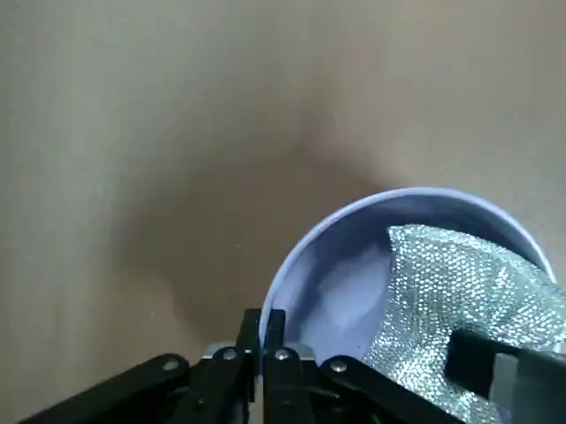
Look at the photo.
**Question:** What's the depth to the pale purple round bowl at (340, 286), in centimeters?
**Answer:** Close to 18.9 cm.

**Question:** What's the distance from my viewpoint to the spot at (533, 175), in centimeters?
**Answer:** Somewhere near 19.5 cm.

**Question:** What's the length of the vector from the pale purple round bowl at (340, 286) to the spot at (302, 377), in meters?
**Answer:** Somewhere around 0.097 m.

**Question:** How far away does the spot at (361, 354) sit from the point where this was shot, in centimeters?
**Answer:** Around 19.0 cm.

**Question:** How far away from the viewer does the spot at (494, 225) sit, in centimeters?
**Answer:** Estimated at 15.5 cm.

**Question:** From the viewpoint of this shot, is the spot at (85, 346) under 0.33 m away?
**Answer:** yes

